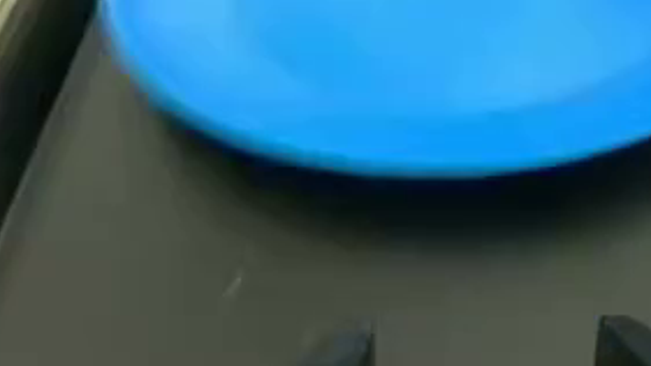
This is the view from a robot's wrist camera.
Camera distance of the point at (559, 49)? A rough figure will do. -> Around 234 millimetres.
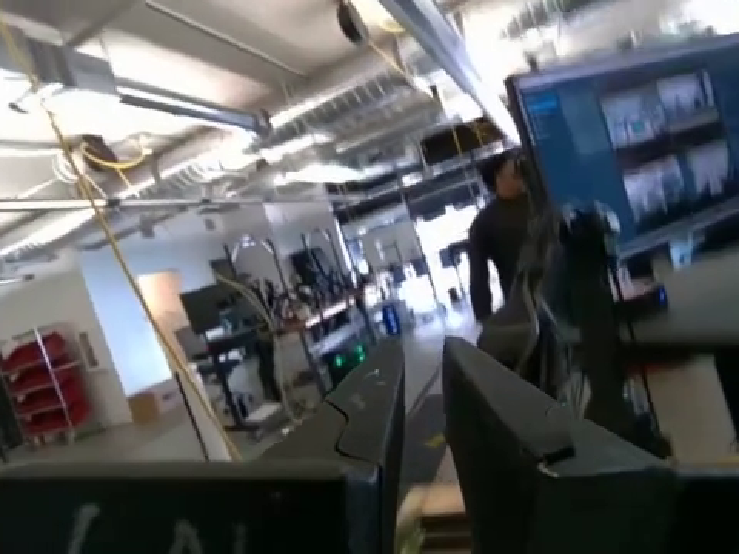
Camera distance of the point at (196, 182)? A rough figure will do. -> Around 5685 millimetres.
